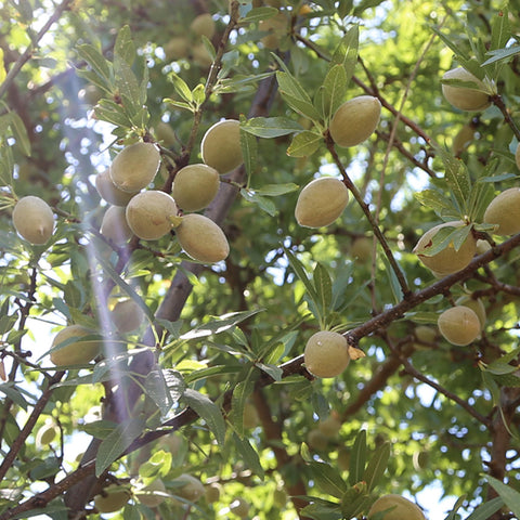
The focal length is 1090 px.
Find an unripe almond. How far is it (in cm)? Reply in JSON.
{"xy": [446, 254], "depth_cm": 66.8}
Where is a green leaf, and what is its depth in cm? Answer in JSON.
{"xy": [219, 324], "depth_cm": 68.6}
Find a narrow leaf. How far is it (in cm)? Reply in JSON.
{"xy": [117, 443], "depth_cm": 68.3}
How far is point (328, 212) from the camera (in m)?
0.694
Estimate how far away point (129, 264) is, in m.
0.784
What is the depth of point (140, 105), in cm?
69.6
